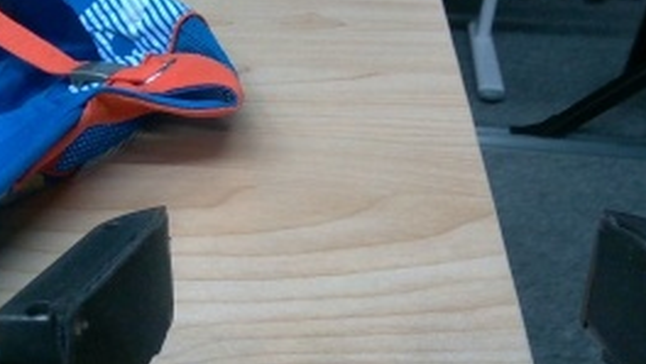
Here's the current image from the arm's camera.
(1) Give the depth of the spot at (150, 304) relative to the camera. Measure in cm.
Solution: It's 8.6 centimetres away.
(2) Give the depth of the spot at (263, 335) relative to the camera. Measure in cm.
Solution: It's 14.7 centimetres away.
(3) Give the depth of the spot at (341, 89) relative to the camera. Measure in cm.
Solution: It's 26.2 centimetres away.
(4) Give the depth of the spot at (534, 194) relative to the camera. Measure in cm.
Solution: It's 116.0 centimetres away.
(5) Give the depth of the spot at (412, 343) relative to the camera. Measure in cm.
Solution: It's 14.6 centimetres away.
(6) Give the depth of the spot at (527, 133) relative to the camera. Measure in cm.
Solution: It's 132.2 centimetres away.
